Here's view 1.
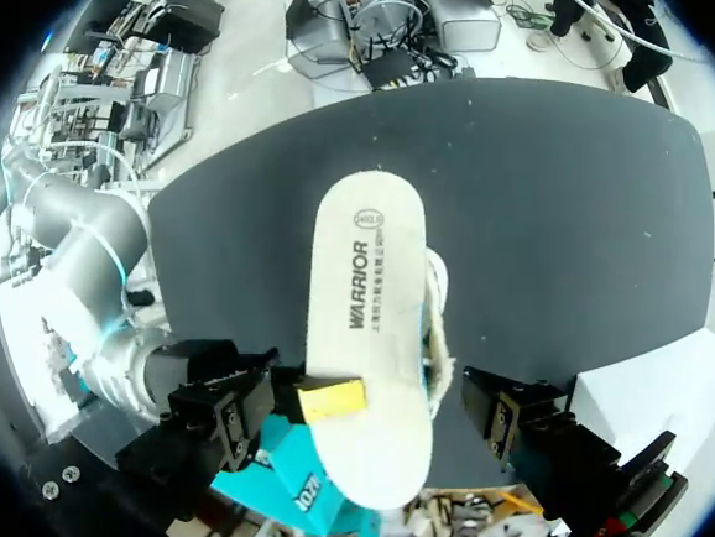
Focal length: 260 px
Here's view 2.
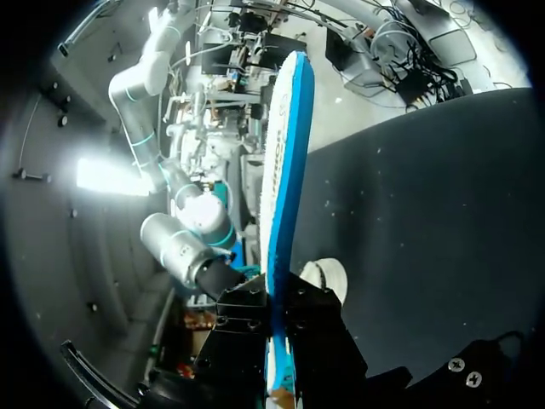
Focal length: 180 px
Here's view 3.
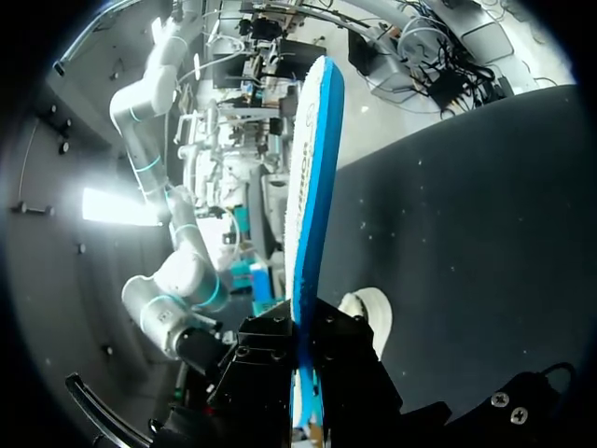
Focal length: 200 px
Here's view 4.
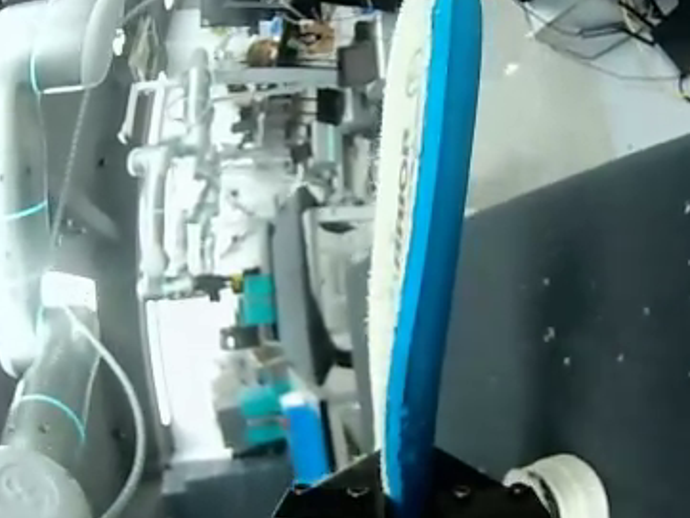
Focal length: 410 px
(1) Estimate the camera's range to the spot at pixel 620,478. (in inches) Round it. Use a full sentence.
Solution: The z-distance from the camera to the spot at pixel 620,478 is 7 inches.
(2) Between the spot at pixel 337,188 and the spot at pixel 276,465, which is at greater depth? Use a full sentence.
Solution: Comparing the spot at pixel 337,188 with the spot at pixel 276,465, the object at greater depth is the spot at pixel 337,188.
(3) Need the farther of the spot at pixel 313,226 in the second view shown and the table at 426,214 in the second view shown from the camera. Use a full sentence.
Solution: Of the spot at pixel 313,226 in the second view shown and the table at 426,214 in the second view shown, the more remote from the camera is the spot at pixel 313,226 in the second view shown.
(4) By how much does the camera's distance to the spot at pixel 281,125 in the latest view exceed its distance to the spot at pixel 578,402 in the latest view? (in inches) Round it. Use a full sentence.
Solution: With the spot at pixel 578,402 in the latest view set to zero depth, the spot at pixel 281,125 in the latest view sits at 143 inches.
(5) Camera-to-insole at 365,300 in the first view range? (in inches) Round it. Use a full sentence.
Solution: The insole at 365,300 in the first view appears at a camera distance of 6 inches.
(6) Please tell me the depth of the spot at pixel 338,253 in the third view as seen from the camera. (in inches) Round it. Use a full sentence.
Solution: The distance from the camera to the spot at pixel 338,253 in the third view comes out to 15 inches.
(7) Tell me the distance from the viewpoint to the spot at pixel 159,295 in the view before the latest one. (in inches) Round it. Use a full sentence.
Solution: The spot at pixel 159,295 in the view before the latest one is at a depth of 11 inches.
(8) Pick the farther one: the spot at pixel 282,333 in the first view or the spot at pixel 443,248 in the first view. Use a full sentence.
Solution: Ranking the spot at pixel 282,333 in the first view and the spot at pixel 443,248 in the first view by depth, the farther comes out as the spot at pixel 282,333 in the first view.
